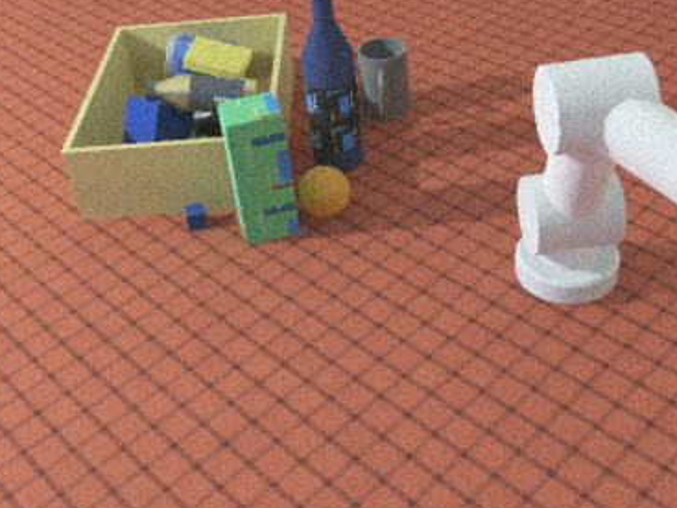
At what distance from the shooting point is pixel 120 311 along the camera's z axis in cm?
123.3

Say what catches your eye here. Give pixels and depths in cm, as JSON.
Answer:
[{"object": "block", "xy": [155, 122], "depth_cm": 139.9}, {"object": "bottle", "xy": [200, 91], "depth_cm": 138.9}, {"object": "box", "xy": [259, 167], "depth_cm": 124.1}, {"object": "sponge", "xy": [216, 58], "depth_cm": 152.3}]

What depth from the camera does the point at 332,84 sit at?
1.329 metres

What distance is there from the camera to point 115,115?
1.559m

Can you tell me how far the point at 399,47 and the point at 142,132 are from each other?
435 millimetres

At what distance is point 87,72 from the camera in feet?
5.790

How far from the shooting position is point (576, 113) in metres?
0.945

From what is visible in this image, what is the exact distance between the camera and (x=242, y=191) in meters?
1.257

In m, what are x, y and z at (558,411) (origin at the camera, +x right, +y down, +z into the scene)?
(0.239, 0.170, 1.042)

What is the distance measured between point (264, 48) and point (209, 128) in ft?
0.769

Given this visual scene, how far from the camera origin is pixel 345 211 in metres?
1.354

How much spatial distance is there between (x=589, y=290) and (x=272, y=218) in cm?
43.3

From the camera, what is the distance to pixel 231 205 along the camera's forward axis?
1379mm

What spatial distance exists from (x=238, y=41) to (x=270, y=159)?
47.5 cm

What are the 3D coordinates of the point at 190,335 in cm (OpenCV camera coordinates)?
(-18.5, 10.1, 118.6)
